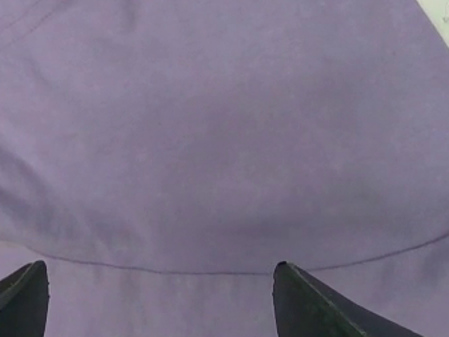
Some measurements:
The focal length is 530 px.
How far must you still advance to be level with the purple cloth at pixel x=204, y=92?
=> About 8.4 cm
Which way must you shift to be aligned with the purple cloth at pixel x=204, y=92: left or right?
=> Right
